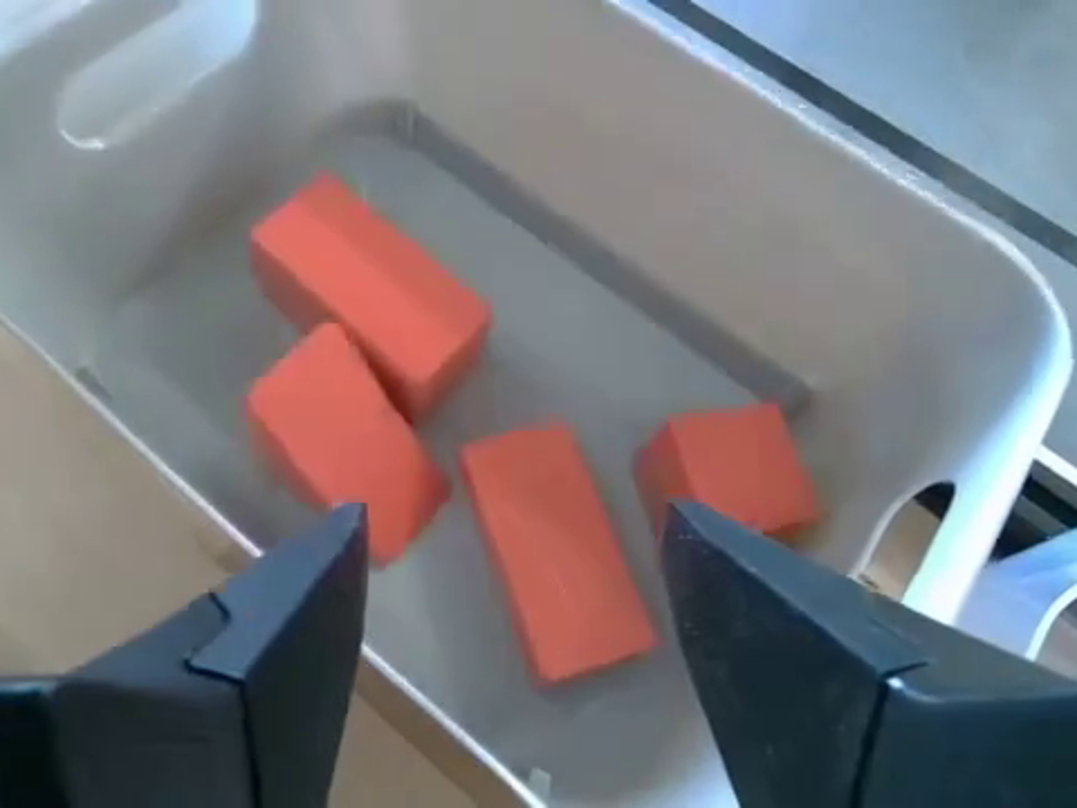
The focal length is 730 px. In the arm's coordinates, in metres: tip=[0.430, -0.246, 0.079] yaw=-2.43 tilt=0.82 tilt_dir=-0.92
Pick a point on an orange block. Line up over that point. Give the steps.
Orange block: pixel (582, 618)
Spot straight below the gripper: (471, 631)
Error right in the picture ≈ 0.023 m
Error up in the picture ≈ -0.001 m
Picture right, in the arm's axes = (cos(yaw), sin(yaw)) = (cos(-2.43), sin(-2.43)) = (-0.757, -0.653)
Picture up, in the arm's axes = (-sin(yaw), cos(yaw)) = (0.653, -0.757)
Move = error right × picture right + error up × picture up = 0.023 × (-0.757, -0.653) + (-0.001) × (0.653, -0.757) = (-0.018, -0.014) m
Target = tip + move = (0.430, -0.246) + (-0.018, -0.014) = (0.412, -0.260) m
Length of the move = √((-0.018)² + (-0.014)²) = 0.023 m
Already lined up (within 0.02 m)? 0.023 ≥ 0.02, so no
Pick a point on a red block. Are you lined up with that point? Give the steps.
Red block: pixel (342, 447)
Spot straight below the gripper: (471, 631)
Error right in the picture ≈ -0.034 m
Error up in the picture ≈ 0.034 m
Picture right, in the arm's axes = (cos(yaw), sin(yaw)) = (cos(-2.43), sin(-2.43)) = (-0.757, -0.653)
Picture up, in the arm's axes = (-sin(yaw), cos(yaw)) = (0.653, -0.757)
Move = error right × picture right + error up × picture up = -0.034 × (-0.757, -0.653) + 0.034 × (0.653, -0.757) = (0.048, -0.004) m
Target = tip + move = (0.430, -0.246) + (0.048, -0.004) = (0.478, -0.250) m
Length of the move = √(0.048² + (-0.004)²) = 0.048 m
Lined up (within 0.02 m)? 0.048 ≥ 0.02, so no
